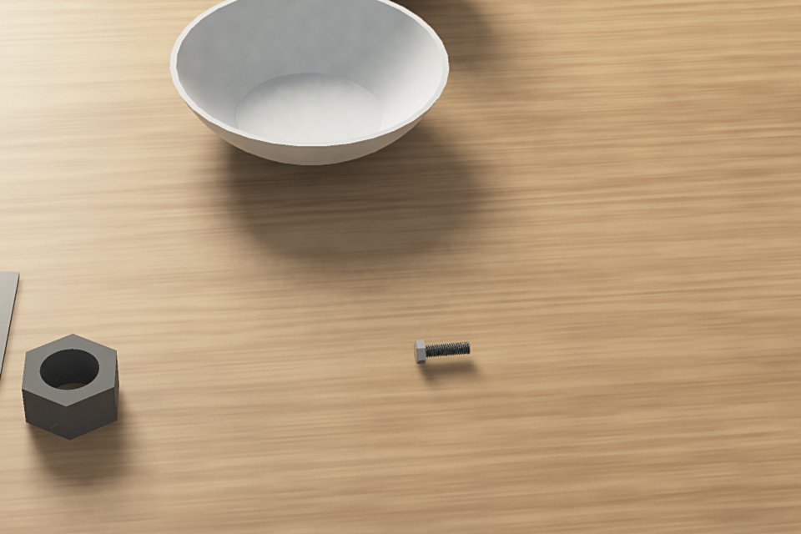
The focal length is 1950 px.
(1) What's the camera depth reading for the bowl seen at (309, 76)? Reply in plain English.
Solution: It's about 101.9 centimeters away.
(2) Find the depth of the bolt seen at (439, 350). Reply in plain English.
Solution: I'd say 86.2 centimeters.
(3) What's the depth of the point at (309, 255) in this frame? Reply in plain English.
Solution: I'd estimate 91.7 centimeters.
